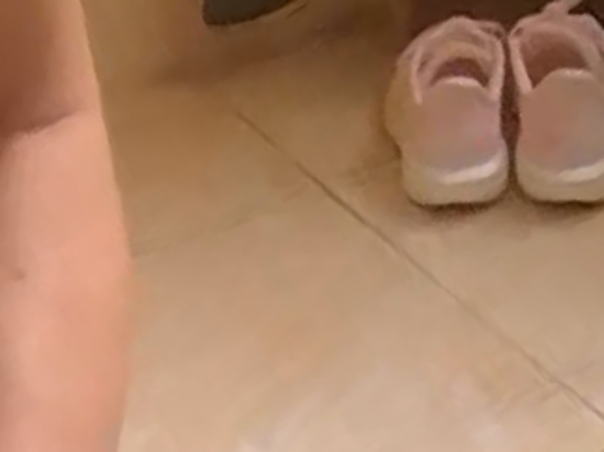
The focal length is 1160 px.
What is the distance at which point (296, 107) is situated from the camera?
1.091 meters

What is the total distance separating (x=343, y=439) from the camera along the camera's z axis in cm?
68.4

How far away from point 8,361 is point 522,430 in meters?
0.428

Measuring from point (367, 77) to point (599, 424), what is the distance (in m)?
0.498

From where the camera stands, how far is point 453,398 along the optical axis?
0.711 m

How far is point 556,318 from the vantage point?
0.766 metres

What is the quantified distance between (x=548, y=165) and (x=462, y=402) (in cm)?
22.4

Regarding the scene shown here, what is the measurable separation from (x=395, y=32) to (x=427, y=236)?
30.2 cm

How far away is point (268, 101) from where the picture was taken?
3.581 ft

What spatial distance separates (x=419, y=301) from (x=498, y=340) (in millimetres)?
70

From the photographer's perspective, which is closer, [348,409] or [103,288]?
[103,288]

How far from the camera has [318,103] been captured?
3.583 feet

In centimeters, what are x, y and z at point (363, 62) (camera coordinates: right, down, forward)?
(5.8, -15.5, 109.4)

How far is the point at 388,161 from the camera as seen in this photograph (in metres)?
1.008

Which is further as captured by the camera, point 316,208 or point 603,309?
point 316,208

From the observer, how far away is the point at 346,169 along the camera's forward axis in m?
1.023

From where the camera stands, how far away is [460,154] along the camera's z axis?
85.8 centimetres

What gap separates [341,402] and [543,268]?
19.0 centimetres

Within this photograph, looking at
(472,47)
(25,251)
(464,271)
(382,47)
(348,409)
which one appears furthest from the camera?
(382,47)

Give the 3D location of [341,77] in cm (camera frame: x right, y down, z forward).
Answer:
(3.7, -14.1, 109.7)

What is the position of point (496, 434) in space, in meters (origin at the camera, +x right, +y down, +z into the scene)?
(0.112, 0.120, 0.677)

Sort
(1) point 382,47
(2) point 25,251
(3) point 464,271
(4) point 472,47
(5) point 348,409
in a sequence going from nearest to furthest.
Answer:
(2) point 25,251 < (5) point 348,409 < (3) point 464,271 < (4) point 472,47 < (1) point 382,47

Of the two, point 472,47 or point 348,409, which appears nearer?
point 348,409
